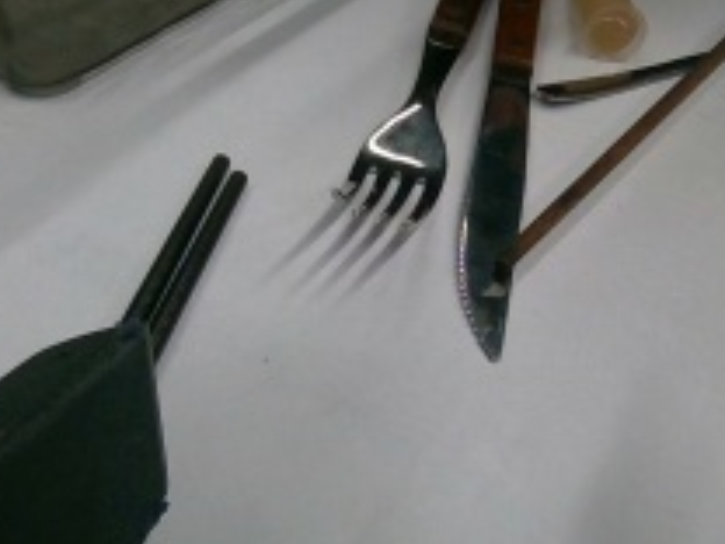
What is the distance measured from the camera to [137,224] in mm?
183

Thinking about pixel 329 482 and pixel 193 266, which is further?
pixel 193 266

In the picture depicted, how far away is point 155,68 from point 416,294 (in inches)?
4.23

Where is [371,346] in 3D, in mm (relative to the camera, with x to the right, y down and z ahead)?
(2, 16, 162)

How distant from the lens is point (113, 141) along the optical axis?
20.3 centimetres

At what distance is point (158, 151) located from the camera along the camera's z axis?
0.660ft

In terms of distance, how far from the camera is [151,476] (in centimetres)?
8.8

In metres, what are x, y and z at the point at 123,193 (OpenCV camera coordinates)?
(-0.056, -0.019, 0.190)

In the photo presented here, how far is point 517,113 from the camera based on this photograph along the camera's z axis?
21.6 cm

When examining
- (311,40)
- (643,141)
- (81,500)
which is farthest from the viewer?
(311,40)

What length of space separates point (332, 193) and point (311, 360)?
0.169ft

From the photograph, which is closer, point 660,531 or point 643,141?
point 660,531

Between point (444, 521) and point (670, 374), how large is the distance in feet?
0.209

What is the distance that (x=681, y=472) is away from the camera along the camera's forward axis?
14.5 cm

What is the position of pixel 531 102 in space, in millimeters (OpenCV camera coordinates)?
(52, -51, 227)

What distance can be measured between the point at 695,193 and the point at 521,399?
3.64 inches

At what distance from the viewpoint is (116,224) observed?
18.3 centimetres

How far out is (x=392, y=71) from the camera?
23.3cm

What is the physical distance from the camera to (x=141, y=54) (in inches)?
9.02

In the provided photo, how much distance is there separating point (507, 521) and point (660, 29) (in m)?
0.204

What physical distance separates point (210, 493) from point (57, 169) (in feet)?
0.318

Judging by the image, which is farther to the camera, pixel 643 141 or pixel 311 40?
pixel 311 40

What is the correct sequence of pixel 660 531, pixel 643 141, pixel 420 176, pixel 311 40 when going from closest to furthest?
pixel 660 531, pixel 420 176, pixel 643 141, pixel 311 40
